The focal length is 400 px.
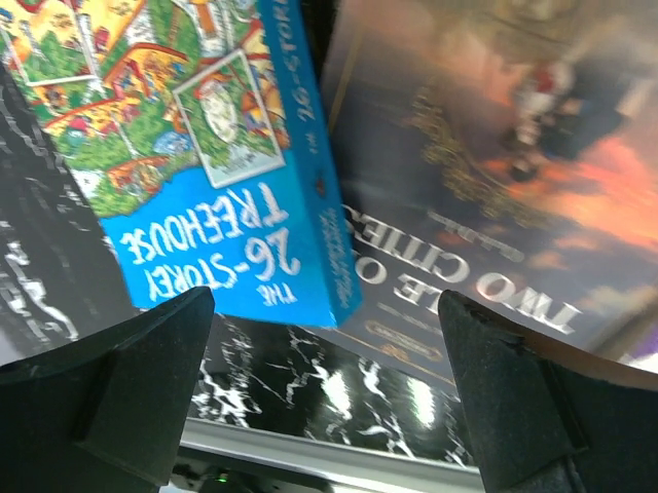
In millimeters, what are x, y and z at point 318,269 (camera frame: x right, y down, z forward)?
(-5, 7, 147)

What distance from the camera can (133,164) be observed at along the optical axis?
17.3 centimetres

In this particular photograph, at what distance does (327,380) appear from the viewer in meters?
0.265

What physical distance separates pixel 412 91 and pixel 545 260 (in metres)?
0.080

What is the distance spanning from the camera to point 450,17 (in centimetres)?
11.6

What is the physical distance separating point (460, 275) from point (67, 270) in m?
0.283

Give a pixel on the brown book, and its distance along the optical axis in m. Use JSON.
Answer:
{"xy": [483, 175], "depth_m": 0.139}

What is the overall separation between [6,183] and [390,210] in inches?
10.41

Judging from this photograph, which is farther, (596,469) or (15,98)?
(15,98)

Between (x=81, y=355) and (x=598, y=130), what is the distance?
0.152 m

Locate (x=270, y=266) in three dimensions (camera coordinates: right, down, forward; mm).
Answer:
(-23, 6, 157)

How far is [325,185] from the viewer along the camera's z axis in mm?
144

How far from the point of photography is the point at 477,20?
0.115 m

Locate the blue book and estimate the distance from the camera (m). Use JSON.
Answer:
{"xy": [196, 144], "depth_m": 0.150}

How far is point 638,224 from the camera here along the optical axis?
5.22 inches

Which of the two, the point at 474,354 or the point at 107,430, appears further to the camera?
the point at 474,354

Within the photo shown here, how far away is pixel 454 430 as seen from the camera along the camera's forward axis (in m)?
0.251

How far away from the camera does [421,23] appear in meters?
0.119

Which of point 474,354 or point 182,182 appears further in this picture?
point 182,182
